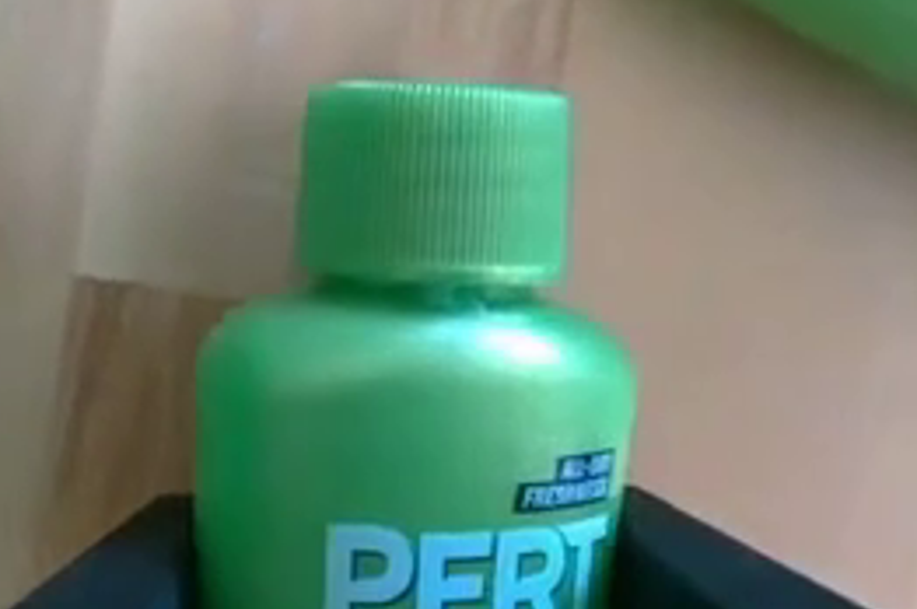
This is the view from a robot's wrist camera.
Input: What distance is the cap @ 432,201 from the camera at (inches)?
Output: Estimated at 3 inches.
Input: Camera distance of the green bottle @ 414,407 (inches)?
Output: That's 3 inches.
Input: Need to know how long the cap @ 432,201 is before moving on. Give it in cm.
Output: Roughly 2 centimetres.
